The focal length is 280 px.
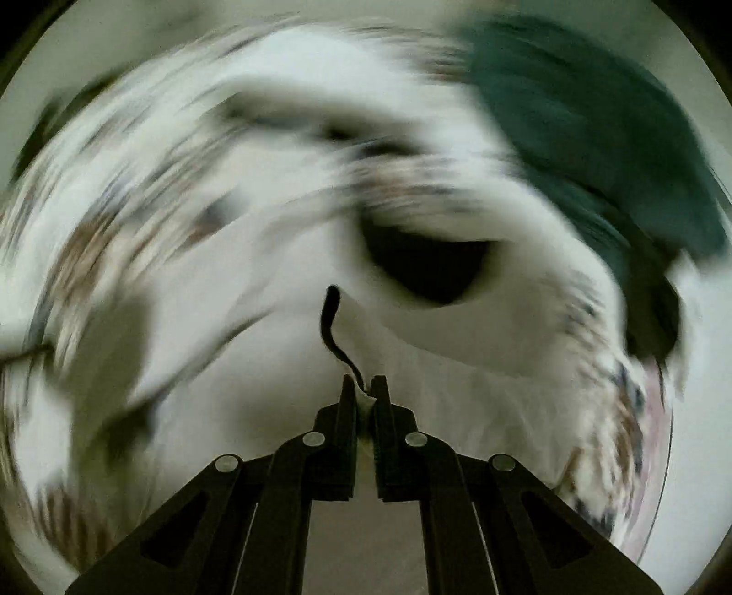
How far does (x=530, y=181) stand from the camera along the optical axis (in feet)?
1.294

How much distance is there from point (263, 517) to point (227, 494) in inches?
0.57

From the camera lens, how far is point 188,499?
50mm

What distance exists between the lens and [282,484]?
0.060m

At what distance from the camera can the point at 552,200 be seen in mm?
389

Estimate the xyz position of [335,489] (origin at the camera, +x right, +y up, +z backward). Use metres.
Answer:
(-0.009, -0.052, -0.068)

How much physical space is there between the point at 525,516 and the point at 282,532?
0.056 meters

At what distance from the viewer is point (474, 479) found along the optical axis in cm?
6.5

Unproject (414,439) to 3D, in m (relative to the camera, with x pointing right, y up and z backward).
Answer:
(0.015, -0.041, -0.081)

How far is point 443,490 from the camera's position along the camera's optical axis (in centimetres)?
5.9

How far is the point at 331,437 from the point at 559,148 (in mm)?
553

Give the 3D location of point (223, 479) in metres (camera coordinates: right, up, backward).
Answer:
(-0.039, -0.047, -0.060)

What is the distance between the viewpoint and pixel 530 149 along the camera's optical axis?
38.3cm

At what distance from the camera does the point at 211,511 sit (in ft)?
0.151

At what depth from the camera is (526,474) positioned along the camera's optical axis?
60 millimetres
